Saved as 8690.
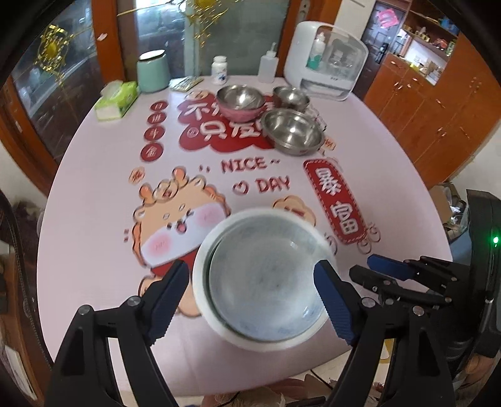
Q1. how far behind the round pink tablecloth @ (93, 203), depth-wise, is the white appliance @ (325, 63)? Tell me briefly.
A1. 19.1 cm.

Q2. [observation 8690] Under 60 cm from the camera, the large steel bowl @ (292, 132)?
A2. yes

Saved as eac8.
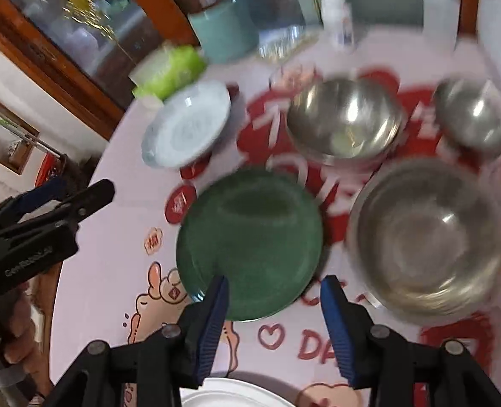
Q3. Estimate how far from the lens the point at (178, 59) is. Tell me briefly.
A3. 45.3 cm.

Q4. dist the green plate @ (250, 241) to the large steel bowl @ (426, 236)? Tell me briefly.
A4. Looks like 19.2 cm.

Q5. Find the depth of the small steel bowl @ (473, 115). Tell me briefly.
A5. It's roughly 20.4 cm from the lens.

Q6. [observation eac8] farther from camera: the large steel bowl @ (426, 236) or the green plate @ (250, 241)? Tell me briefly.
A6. The green plate is further away.

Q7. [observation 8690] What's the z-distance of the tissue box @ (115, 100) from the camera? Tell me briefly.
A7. The depth is 38.3 cm.

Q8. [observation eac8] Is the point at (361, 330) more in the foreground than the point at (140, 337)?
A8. yes

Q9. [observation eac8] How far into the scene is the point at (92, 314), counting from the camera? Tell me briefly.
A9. Somewhere near 36.5 cm.

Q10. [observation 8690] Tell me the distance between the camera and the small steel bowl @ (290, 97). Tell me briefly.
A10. Roughly 49.2 cm from the viewpoint.

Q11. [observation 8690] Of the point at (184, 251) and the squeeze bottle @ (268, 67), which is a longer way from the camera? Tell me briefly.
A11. The squeeze bottle @ (268, 67) sits farther back.

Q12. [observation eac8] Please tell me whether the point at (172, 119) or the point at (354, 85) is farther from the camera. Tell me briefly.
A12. I think the point at (172, 119).

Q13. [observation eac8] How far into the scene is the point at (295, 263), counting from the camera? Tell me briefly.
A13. Looks like 25.5 cm.

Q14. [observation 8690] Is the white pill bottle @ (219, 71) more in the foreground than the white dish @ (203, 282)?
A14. no

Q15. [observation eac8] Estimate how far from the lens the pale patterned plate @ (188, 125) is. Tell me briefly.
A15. Somewhere near 42.3 cm.

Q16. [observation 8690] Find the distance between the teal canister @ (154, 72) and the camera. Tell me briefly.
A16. I'd say 43.4 cm.

